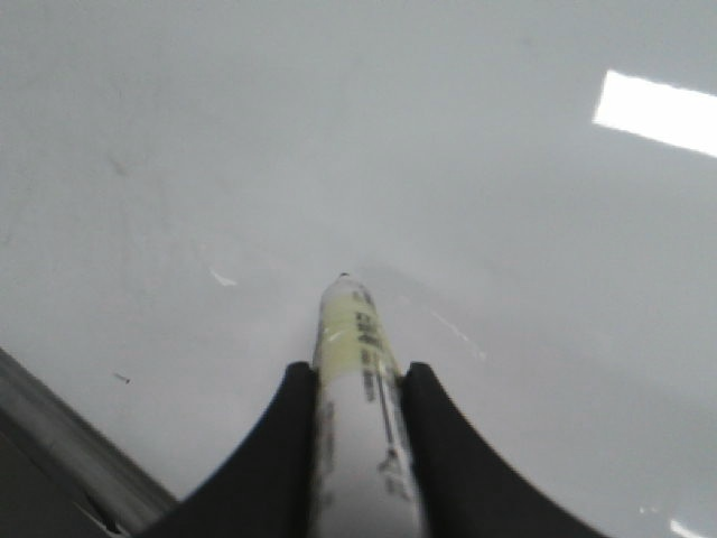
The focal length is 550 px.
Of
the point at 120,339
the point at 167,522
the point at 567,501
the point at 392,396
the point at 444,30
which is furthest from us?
the point at 120,339

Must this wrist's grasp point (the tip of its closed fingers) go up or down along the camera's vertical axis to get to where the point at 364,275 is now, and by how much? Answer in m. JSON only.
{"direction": "up", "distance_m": 0.025}

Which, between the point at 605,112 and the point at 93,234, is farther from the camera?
the point at 93,234

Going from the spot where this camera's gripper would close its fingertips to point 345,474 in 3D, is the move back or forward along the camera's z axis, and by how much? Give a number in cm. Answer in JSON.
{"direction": "back", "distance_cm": 4.3}

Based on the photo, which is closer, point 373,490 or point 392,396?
point 373,490

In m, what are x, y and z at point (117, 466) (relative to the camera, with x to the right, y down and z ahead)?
(-0.101, 0.086, 0.228)

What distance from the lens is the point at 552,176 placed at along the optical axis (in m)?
0.19

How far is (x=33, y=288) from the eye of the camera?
26.5cm

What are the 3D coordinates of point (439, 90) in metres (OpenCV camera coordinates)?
(0.029, -0.064, 0.211)

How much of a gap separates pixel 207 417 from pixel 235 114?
0.13 meters

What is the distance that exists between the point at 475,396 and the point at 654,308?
6.4 cm

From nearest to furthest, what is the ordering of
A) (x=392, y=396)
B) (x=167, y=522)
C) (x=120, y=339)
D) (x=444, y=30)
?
(x=167, y=522) < (x=392, y=396) < (x=444, y=30) < (x=120, y=339)

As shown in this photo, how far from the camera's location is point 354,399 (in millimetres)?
92

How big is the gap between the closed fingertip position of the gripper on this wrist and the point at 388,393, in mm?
22

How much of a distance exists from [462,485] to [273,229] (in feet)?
0.55

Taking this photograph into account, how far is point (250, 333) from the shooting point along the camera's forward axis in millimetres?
222

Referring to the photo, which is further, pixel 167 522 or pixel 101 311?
pixel 101 311

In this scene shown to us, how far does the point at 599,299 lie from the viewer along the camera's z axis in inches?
7.10

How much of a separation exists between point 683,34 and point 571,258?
8.4 cm

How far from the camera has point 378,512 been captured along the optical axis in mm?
68

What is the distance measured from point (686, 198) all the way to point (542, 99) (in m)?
0.06

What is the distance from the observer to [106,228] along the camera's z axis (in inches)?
10.08

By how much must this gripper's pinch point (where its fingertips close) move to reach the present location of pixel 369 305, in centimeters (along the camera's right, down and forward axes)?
(0.1, -1.6, 5.9)

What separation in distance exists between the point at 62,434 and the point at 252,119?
159 millimetres

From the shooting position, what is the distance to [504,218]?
19.5 cm

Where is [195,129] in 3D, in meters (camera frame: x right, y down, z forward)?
(-0.076, -0.058, 0.248)

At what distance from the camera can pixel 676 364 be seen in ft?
0.56
